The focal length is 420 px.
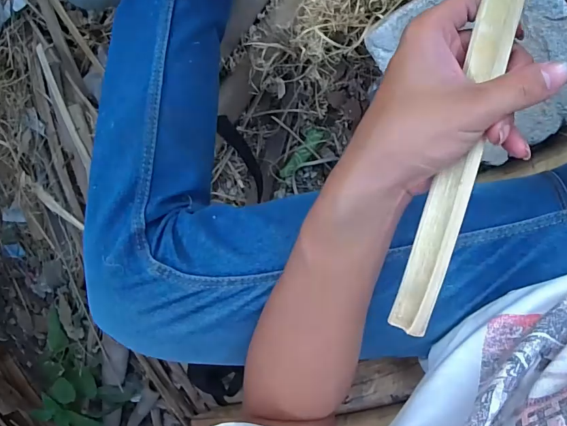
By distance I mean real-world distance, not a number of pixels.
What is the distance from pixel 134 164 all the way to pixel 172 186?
0.04 metres

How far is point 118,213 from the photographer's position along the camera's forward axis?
0.34m

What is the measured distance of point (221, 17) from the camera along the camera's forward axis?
0.40 metres

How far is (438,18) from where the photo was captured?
0.655ft

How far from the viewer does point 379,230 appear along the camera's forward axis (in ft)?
0.77

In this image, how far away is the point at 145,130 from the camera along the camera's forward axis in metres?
0.34

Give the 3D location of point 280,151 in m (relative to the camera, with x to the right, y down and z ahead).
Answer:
(-0.005, -0.083, 0.581)

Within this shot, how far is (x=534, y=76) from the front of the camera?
0.17 meters

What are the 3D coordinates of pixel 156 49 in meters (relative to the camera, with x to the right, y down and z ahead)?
(-0.122, -0.139, 0.344)

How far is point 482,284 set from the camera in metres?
0.31

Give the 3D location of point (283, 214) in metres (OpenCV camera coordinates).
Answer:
(0.000, 0.001, 0.334)

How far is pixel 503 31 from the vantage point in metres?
0.19

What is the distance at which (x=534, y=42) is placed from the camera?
1.044 feet
